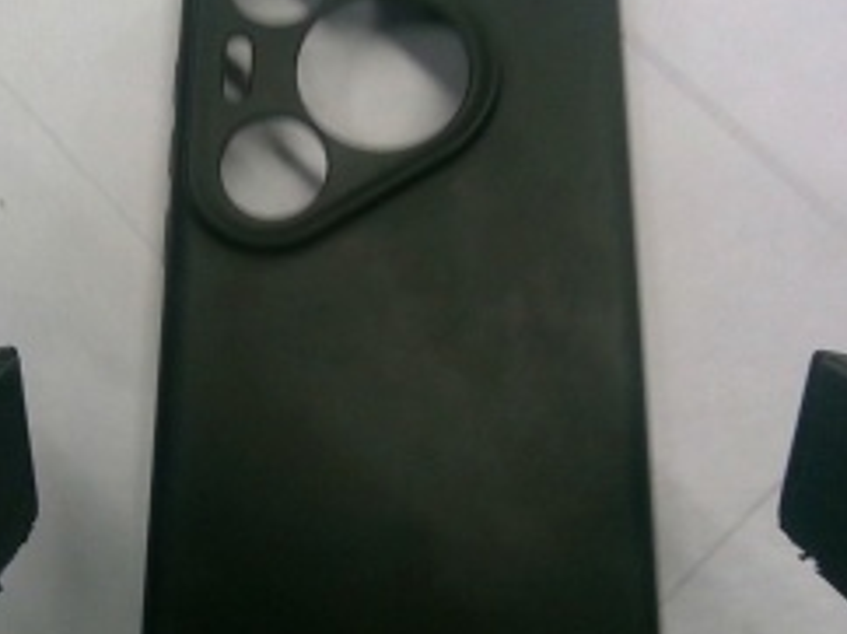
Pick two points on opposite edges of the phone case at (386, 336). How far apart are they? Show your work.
True size ≈ 7.8 cm
Edges: (162, 336), (638, 336)
Apparent size = 638 − 162 = 476 px
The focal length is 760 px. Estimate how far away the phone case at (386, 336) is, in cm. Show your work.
Depth = focal length × true size ÷ apparent size = 760 × 7.8 ÷ 476 = 12.5 cm
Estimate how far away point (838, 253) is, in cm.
13.4
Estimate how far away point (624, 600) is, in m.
0.118
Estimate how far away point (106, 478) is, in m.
0.129
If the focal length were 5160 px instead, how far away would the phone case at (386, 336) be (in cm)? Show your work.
Depth = focal length × true size ÷ apparent size = 5160 × 7.8 ÷ 476 = 84.6 cm
